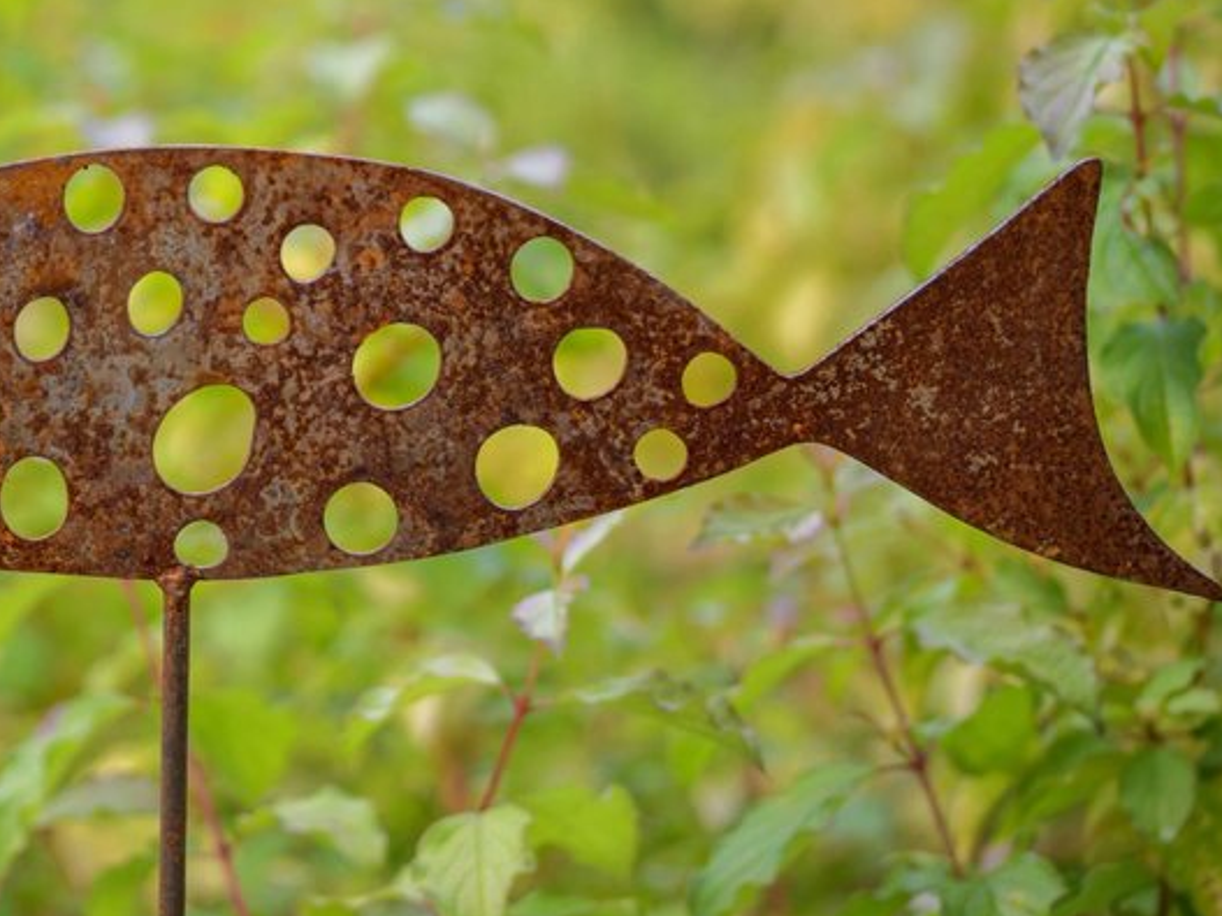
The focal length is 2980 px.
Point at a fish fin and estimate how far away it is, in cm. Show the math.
Pixel: (998, 397)
Opposite edges: (933, 277), (1100, 573)
Apparent size = sqrt((1100 - 933)^2 + (573 - 277)^2) = 340 px
Physical size: about 7.4 cm
Depth = focal length * physical size / apparent size = 2980 * 7.4 / 340 = 64.9 cm
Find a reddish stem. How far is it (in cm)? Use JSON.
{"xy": [492, 784], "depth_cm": 70.9}
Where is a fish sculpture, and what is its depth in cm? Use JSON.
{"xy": [332, 379], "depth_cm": 65.8}
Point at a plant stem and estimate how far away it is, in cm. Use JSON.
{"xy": [212, 822], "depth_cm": 76.5}
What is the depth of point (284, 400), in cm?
65.9
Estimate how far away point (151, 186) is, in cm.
65.3
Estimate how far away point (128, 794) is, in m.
0.763
